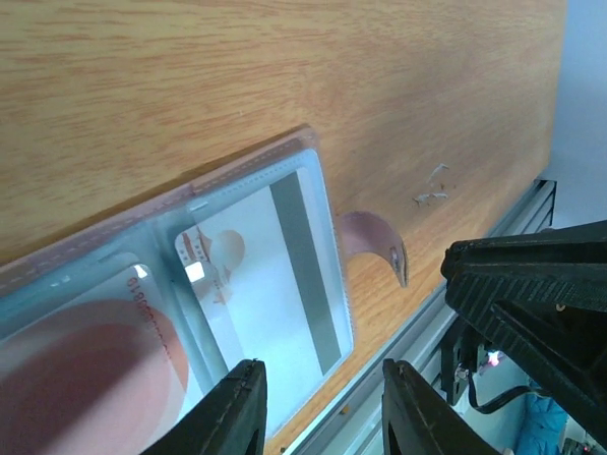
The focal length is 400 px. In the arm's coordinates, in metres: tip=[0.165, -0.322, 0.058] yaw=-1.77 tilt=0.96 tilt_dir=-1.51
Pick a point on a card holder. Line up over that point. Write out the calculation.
Card holder: at (127, 318)
Where the gripper would land: (216, 334)
Offset right in the image ≈ -0.025 m
Offset up in the image ≈ 0.014 m
Image right, in the arm's axes = (cos(yaw), sin(yaw)) = (cos(-1.77), sin(-1.77)) = (-0.198, -0.980)
Image up, in the arm's axes = (-sin(yaw), cos(yaw)) = (0.980, -0.198)
Move = offset right · image right + offset up · image up = -0.025 · (-0.198, -0.980) + 0.014 · (0.980, -0.198) = (0.019, 0.022) m
New position = tip + move = (0.165, -0.322) + (0.019, 0.022) = (0.184, -0.300) m
Length of the move = √(0.019² + 0.022²) = 0.029 m
Lined up to begin with (within 0.02 m)? 0.029 ≥ 0.02, so no
